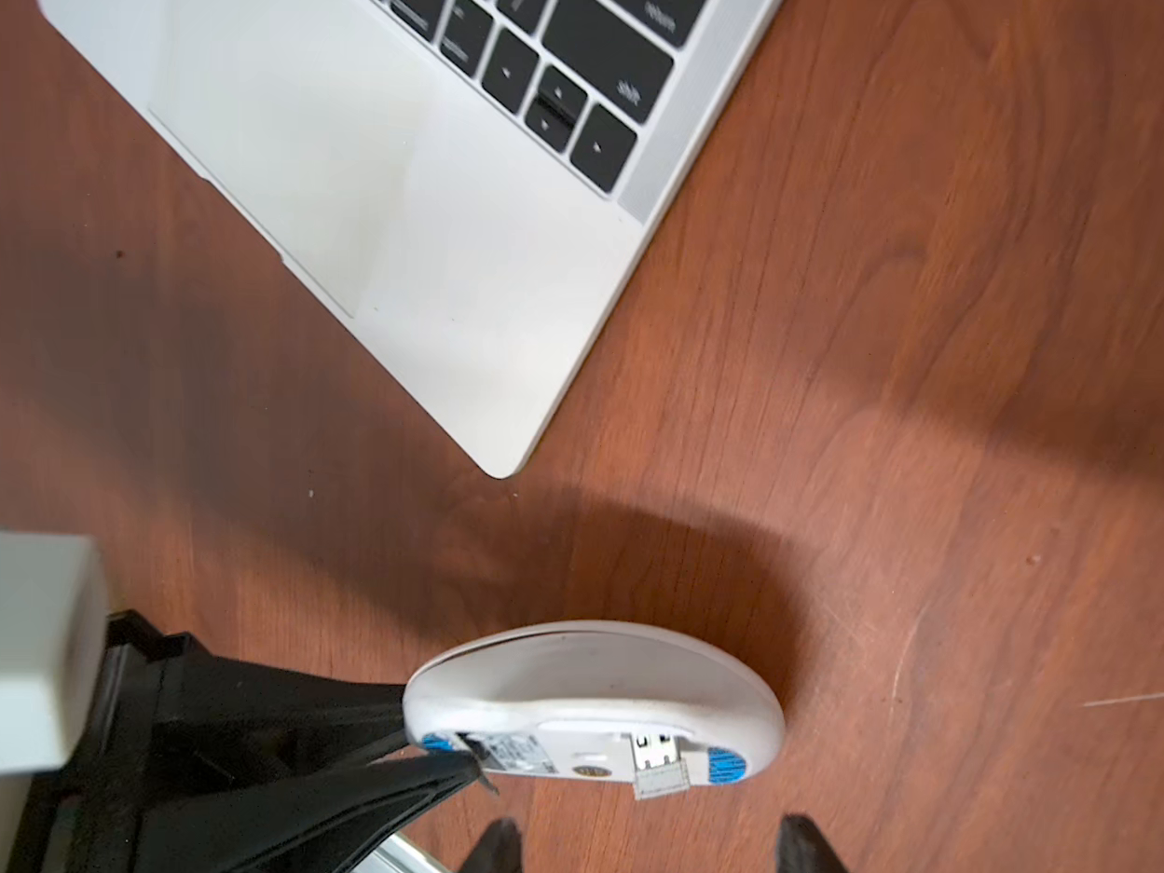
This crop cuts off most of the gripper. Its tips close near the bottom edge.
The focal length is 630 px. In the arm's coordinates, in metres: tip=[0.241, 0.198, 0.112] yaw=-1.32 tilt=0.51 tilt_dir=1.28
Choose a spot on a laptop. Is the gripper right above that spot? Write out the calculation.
Laptop: pixel (447, 120)
Spot straight below the gripper: (814, 614)
Error right in the image ≈ -0.121 m
Error up in the image ≈ 0.137 m
Image right, in the arm's axes = (cos(yaw), sin(yaw)) = (cos(-1.32), sin(-1.32)) = (0.248, -0.969)
Image up, in the arm's axes = (-sin(yaw), cos(yaw)) = (0.969, 0.248)
Move = error right * image right + error up * image up = -0.121 * (0.248, -0.969) + 0.137 * (0.969, 0.248) = (0.103, 0.151) m
New position = tip + move = (0.241, 0.198) + (0.103, 0.151) = (0.344, 0.349) m
Distance to move = sqrt(0.103^2 + 0.151^2) = 0.183 m
Lined up (within 0.02 m)? 0.183 >= 0.02, so no
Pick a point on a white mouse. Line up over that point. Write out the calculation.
White mouse: pixel (590, 699)
Spot straight below the gripper: (814, 614)
Error right in the image ≈ -0.048 m
Error up in the image ≈ -0.014 m
Image right, in the arm's axes = (cos(yaw), sin(yaw)) = (cos(-1.32), sin(-1.32)) = (0.248, -0.969)
Image up, in the arm's axes = (-sin(yaw), cos(yaw)) = (0.969, 0.248)
Move = error right * image right + error up * image up = -0.048 * (0.248, -0.969) + (-0.014) * (0.969, 0.248) = (-0.025, 0.043) m
New position = tip + move = (0.241, 0.198) + (-0.025, 0.043) = (0.216, 0.241) m
Distance to move = sqrt((-0.025)^2 + 0.043^2) = 0.050 m
Lined up to begin with (within 0.02 m)? 0.050 >= 0.02, so no
